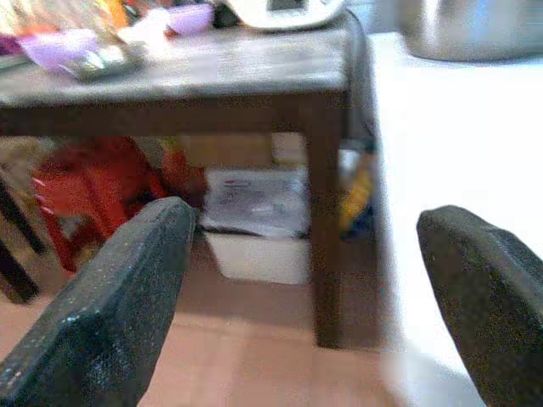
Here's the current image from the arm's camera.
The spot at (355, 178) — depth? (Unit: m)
Its depth is about 0.898 meters.
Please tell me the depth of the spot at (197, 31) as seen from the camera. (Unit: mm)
Around 979 millimeters.
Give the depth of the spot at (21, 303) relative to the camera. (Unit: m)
Roughly 1.156 meters from the viewpoint.
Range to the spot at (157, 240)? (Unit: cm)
Estimated at 7.5 centimeters.
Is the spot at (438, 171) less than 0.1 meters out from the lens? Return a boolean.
False
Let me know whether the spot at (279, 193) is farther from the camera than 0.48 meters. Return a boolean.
True
